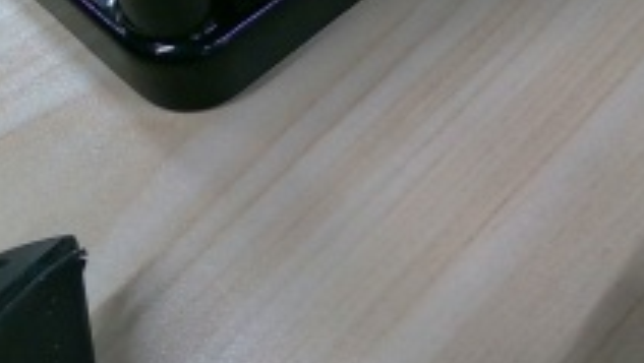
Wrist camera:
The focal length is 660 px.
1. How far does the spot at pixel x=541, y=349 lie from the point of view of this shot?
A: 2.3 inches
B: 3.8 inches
B
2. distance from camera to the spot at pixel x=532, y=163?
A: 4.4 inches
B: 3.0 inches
A
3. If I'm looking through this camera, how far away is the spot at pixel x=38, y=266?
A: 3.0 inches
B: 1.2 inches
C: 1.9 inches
A
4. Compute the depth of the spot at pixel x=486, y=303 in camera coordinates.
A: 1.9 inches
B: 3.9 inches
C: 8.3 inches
B
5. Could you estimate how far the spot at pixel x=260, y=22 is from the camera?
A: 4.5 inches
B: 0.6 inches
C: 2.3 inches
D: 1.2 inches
A
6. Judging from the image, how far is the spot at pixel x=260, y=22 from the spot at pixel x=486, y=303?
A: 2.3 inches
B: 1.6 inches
A
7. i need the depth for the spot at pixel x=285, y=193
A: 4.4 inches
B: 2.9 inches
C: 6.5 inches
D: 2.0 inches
A
